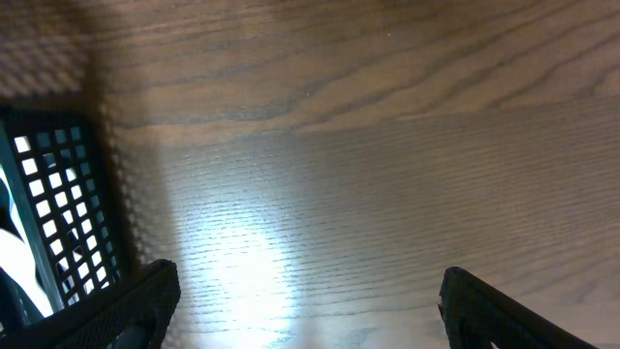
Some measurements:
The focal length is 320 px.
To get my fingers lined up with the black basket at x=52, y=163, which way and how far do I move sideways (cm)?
15 centimeters to the left
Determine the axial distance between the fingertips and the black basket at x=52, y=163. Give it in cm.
about 10 centimeters
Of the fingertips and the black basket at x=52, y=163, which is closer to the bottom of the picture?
the fingertips
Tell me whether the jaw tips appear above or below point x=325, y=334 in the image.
above
